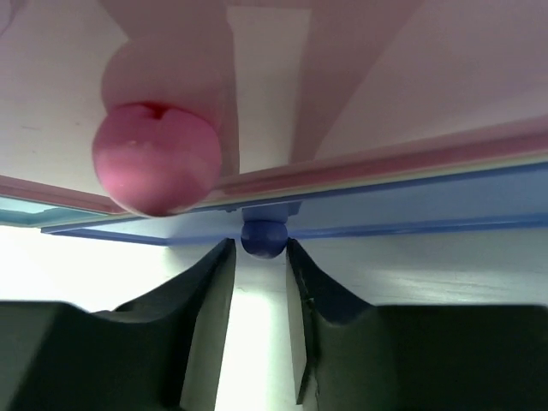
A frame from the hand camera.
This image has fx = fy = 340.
The point at <217, 128> vs the point at <305, 205>: is the first one farther from the camera? Return a boolean.
False
What's the range from the camera to the point at <473, 294>, in m?
0.126 m
the depth at the point at <372, 198>, in m?
0.105 m
Which of the point at <68, 137> and the point at <18, 221> is at the front, depth-wise?
The point at <68, 137>
depth of the point at <123, 141>
I need it in m.
0.064 m
